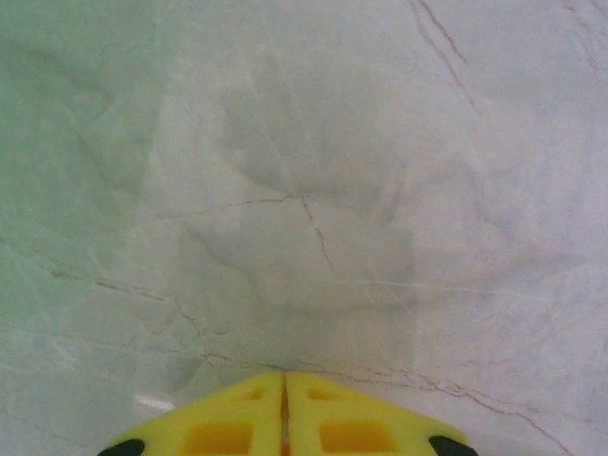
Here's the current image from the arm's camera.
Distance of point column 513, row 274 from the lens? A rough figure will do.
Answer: Roughly 3 in
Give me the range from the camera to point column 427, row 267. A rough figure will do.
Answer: Roughly 3 in
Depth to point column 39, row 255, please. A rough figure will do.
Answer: Roughly 3 in
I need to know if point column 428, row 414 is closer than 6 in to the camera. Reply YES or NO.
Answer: YES
